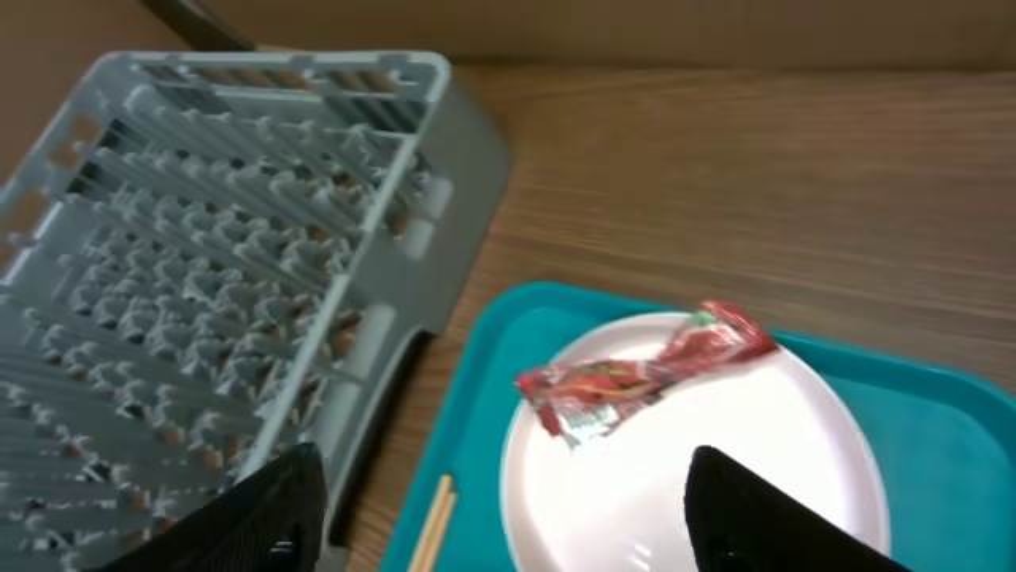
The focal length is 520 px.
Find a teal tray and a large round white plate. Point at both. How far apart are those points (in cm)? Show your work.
Teal tray: at (937, 418), depth ≈ 24.9 cm
Large round white plate: at (591, 498), depth ≈ 29.1 cm
Offset across the image ≈ 17.2 cm
Depth offset = 29.1 − 24.9 = 4.2 cm
Total distance = √(offset across the image² + depth offset²) = √(17.2² + 4.2²) = 17.7 cm
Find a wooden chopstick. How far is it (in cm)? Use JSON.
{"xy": [442, 506], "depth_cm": 32.1}
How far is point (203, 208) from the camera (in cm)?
52.5
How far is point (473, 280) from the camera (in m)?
0.389
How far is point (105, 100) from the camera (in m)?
0.568
